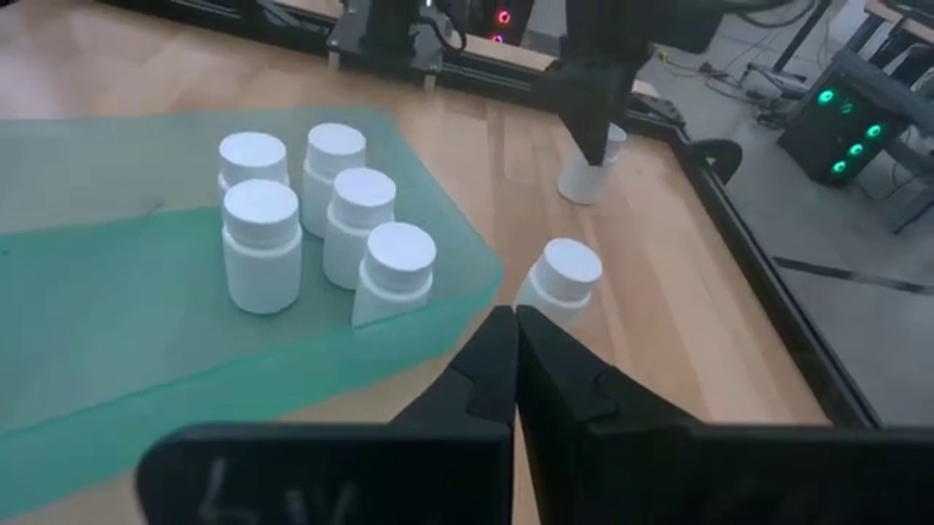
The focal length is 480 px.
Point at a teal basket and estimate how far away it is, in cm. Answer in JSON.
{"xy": [137, 358], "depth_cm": 24.2}
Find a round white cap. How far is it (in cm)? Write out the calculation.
Pixel: (400, 245)
Edges: (393, 291), (406, 223)
Apparent size = sqrt((406 - 393)^2 + (291 - 223)^2) = 69 px
Actual size ≈ 3.8 cm
Distance from the camera = focal length * actual size / apparent size = 480 * 3.8 / 69 = 26.4 cm
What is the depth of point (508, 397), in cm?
7.0
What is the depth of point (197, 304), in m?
0.27
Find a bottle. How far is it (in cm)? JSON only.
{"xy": [260, 232], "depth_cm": 23.8}
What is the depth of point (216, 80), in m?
0.45
